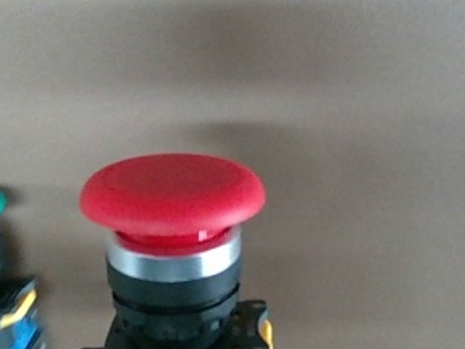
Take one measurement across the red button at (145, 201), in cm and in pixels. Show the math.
Real size ≈ 3.8 cm
Edge pixels: (79, 201), (263, 201)
Apparent size = 263 − 79 = 184 px
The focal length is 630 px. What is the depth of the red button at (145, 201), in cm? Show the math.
Depth = focal length × real size / apparent size = 630 × 3.8 / 184 = 13.0 cm
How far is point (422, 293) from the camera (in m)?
0.230
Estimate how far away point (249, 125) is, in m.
0.217
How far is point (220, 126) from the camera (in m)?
0.218
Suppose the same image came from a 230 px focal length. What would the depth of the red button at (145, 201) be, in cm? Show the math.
Depth = focal length × real size / apparent size = 230 × 3.8 / 184 = 4.8 cm
